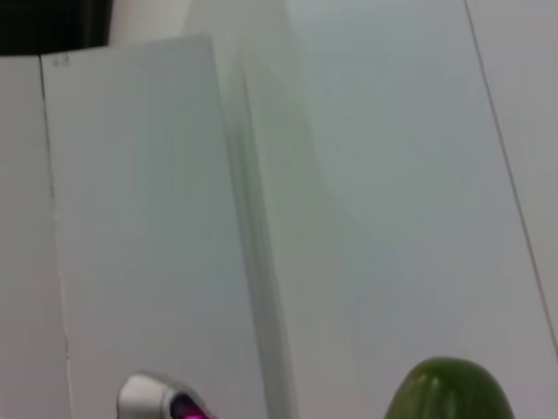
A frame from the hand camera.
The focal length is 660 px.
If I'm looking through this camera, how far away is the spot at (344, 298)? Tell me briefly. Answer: Along the camera's viewing axis, the spot at (344, 298) is 96 centimetres out.
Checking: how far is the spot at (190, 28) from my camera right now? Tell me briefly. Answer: In this image, the depth of the spot at (190, 28) is roughly 180 centimetres.
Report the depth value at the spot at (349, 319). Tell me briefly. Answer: The distance between the lens and the spot at (349, 319) is 95 centimetres.
